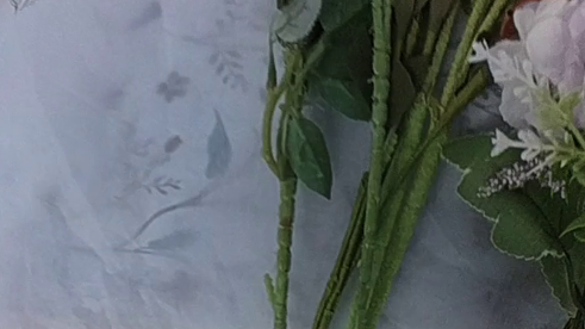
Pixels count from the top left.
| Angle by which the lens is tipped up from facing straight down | 15 deg |
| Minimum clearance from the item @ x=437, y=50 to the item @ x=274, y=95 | 2 in |
